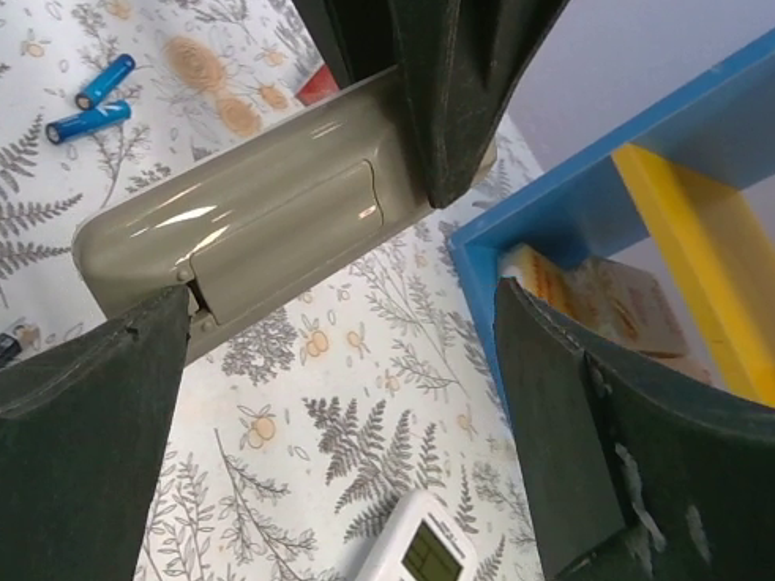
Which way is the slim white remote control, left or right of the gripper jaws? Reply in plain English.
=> Right, as far as I can tell.
